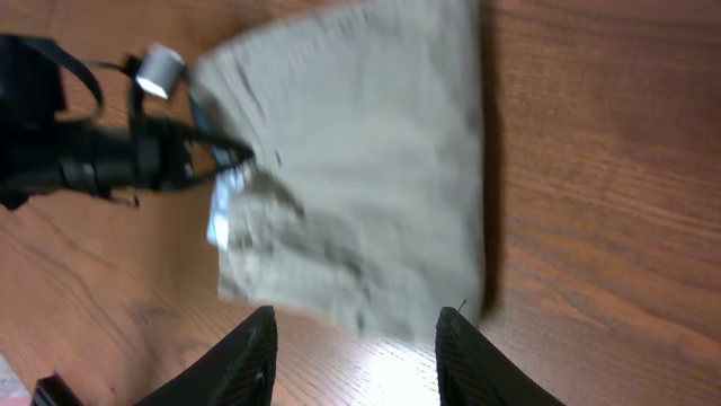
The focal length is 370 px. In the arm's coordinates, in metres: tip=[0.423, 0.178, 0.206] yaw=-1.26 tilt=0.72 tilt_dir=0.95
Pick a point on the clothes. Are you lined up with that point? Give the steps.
Clothes: pixel (372, 169)
Where the gripper would land if it went straight down: (485, 279)
Offset right in the picture ~ -0.091 m
Offset up in the picture ~ 0.092 m
Picture right, in the arm's axes = (cos(yaw), sin(yaw)) = (cos(-1.26), sin(-1.26)) = (0.306, -0.952)
Picture up, in the arm's axes = (-sin(yaw), cos(yaw)) = (0.952, 0.306)
Move = offset right * picture right + offset up * picture up = -0.091 * (0.306, -0.952) + 0.092 * (0.952, 0.306) = (0.060, 0.115) m
Target = tip + move = (0.423, 0.178) + (0.060, 0.115) = (0.483, 0.293) m
Length of the move = sqrt(0.060**2 + 0.115**2) = 0.130 m
Lined up (within 0.02 m)? 0.130 >= 0.02, so no
